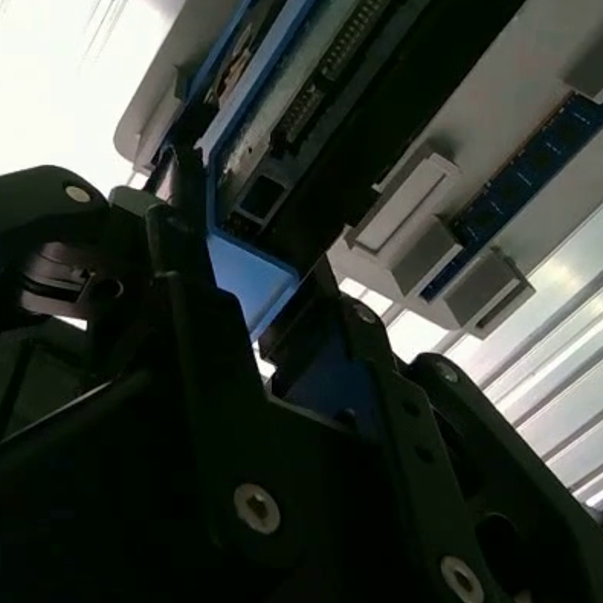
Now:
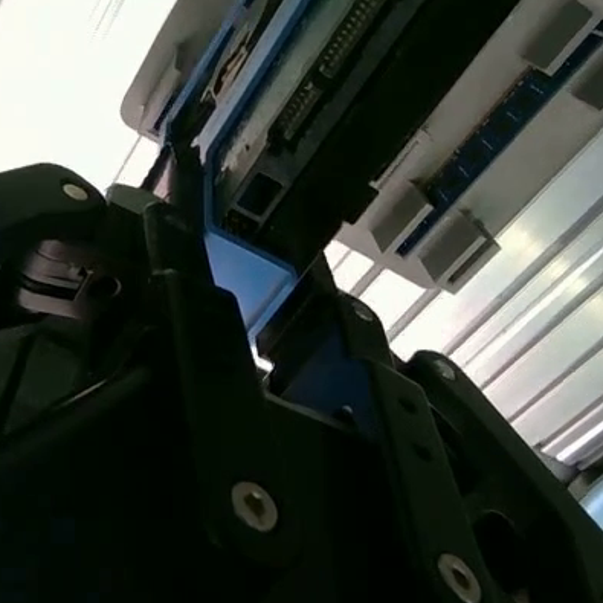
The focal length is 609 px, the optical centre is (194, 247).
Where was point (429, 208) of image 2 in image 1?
[458, 248]
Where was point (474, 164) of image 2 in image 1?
[508, 199]
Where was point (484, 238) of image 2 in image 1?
[517, 281]
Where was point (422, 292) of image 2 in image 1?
[445, 333]
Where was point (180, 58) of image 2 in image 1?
[180, 84]
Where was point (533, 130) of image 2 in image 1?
[574, 161]
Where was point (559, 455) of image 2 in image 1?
[590, 500]
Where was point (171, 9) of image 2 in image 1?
[172, 28]
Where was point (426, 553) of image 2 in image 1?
on the gripper
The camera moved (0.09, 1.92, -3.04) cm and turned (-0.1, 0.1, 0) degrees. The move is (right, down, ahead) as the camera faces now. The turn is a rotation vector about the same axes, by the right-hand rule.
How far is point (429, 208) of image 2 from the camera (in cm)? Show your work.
In image 1: (458, 248)
Lens distortion: small
Corrected for the turn = (458, 248) rotated by (0.1, -0.1, 0) degrees = (457, 247)
Disparity in y = 247 - 208 = 39 px
Pixels from centre = 247 - 247 = 0 px
Depth = (focal length * move down - pixels from centre * move ahead) / disparity = (609 * 1.92 - 0 * (-3.04)) / 39 = (1169.28 - 0) / 39 = 1169.28 / 39 = 30.0 cm
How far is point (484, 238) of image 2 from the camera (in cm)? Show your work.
In image 1: (517, 281)
Lens distortion: small
Corrected for the turn = (517, 281) rotated by (0.1, -0.1, 0) degrees = (516, 280)
Disparity in y = 280 - 238 = 42 px
Pixels from centre = 280 - 247 = 33 px
Depth = (focal length * move down - pixels from centre * move ahead) / disparity = (609 * 1.92 - 33 * (-3.04)) / 42 = (1169.28 - (-100.32)) / 42 = 1269.6 / 42 = 30.2 cm
